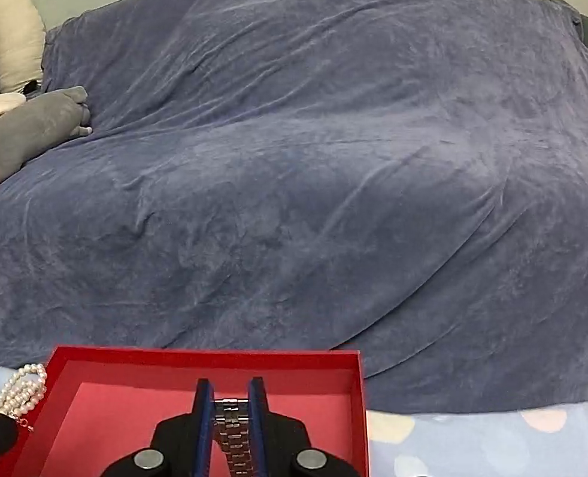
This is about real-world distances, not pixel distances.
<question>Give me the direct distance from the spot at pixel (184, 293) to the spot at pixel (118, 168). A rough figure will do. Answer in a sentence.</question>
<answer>The real-world distance between the spot at pixel (184, 293) and the spot at pixel (118, 168) is approximately 32 centimeters.</answer>
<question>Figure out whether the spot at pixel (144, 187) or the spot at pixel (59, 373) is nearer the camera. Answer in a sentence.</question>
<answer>When the spot at pixel (59, 373) and the spot at pixel (144, 187) are compared by distance to the camera, the closer is the spot at pixel (59, 373).</answer>
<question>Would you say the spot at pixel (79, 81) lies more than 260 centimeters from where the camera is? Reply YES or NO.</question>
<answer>NO</answer>
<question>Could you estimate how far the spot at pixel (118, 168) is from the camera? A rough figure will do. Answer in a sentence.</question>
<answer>The z-distance from the camera to the spot at pixel (118, 168) is 74 centimeters.</answer>
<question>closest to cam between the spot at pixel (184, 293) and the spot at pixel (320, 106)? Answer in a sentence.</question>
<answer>In the depth comparison of the spot at pixel (184, 293) and the spot at pixel (320, 106), the closer one is the spot at pixel (184, 293).</answer>
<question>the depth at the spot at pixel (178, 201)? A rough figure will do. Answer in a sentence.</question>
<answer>The distance from the camera to the spot at pixel (178, 201) is 67 centimeters.</answer>
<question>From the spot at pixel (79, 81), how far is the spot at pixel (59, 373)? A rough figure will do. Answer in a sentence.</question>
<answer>The spot at pixel (79, 81) and the spot at pixel (59, 373) sit about 127 centimeters from each other.</answer>
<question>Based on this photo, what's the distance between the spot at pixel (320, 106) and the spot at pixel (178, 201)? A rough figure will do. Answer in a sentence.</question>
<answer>A string stretched from the spot at pixel (320, 106) to the spot at pixel (178, 201) would measure 45 centimeters.</answer>
